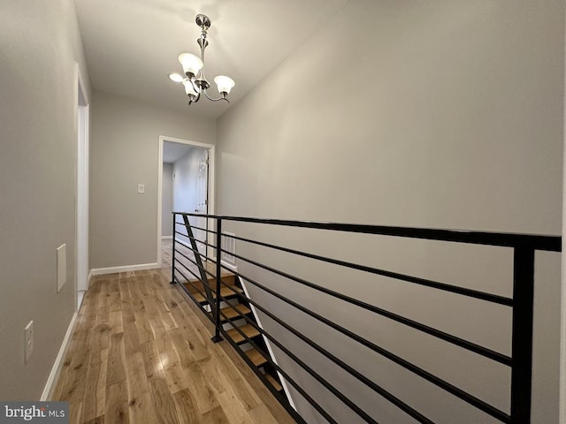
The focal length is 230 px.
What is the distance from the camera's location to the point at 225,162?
360 cm

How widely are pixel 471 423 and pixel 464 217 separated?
3.32 feet

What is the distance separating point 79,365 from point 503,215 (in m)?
2.34

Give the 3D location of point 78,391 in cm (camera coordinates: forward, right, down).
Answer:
(114, -101, 89)

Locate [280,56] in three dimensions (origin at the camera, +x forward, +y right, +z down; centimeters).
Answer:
(236, -2, -160)

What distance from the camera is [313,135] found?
2.03 m

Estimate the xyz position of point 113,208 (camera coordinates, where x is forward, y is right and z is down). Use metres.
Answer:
(3.15, -2.32, -0.04)

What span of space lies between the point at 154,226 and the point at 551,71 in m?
3.99

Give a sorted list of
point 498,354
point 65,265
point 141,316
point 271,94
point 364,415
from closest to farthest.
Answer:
1. point 498,354
2. point 364,415
3. point 65,265
4. point 141,316
5. point 271,94

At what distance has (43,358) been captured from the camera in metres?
1.05

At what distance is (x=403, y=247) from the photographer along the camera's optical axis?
1381mm

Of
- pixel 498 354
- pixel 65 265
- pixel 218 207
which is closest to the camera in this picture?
pixel 498 354

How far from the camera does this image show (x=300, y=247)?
218cm

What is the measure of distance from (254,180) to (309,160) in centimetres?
104

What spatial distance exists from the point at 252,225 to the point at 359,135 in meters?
1.77

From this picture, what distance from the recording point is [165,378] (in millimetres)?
1237

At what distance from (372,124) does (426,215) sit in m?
0.70

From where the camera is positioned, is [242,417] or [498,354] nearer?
[498,354]

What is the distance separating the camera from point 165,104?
3375 mm

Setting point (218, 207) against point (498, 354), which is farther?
point (218, 207)

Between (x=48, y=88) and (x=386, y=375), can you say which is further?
(x=386, y=375)

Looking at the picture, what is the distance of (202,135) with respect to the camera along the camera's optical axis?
3.83m

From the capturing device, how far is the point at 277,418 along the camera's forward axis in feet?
3.41
